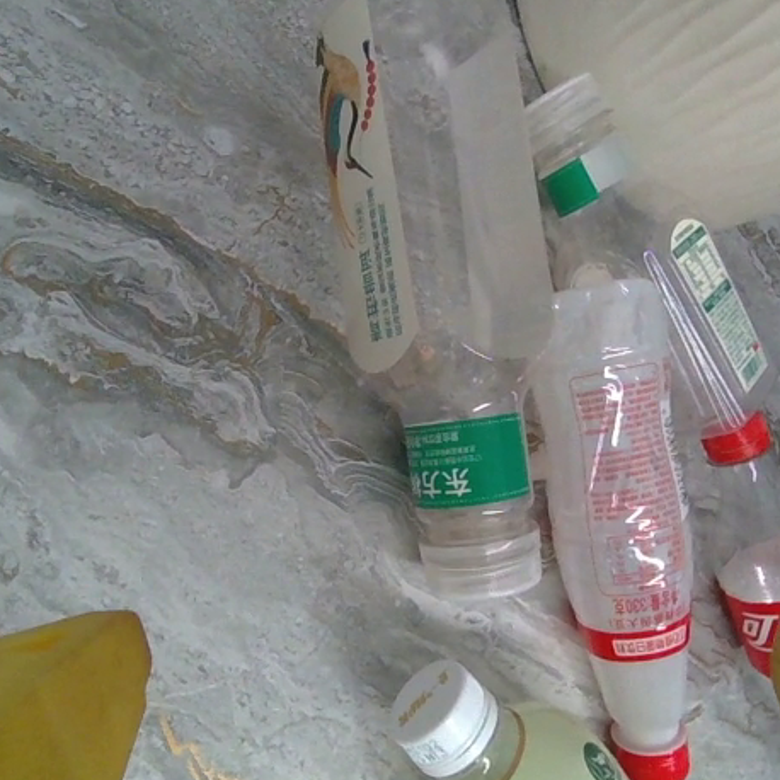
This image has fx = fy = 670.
the bottles at x=620, y=477 lateral offset from jaws	6.0 centimeters to the right
end effector approach distance the bottles at x=620, y=477	13.8 centimeters
